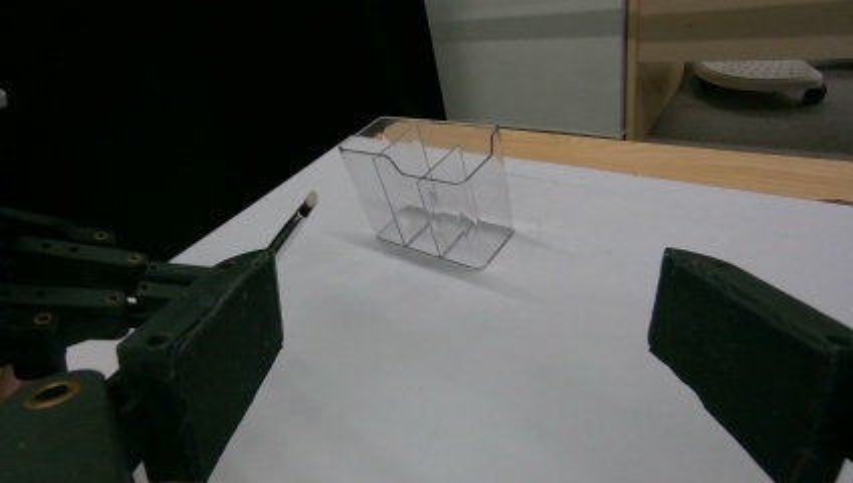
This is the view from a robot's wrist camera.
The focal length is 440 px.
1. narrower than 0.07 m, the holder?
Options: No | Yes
No
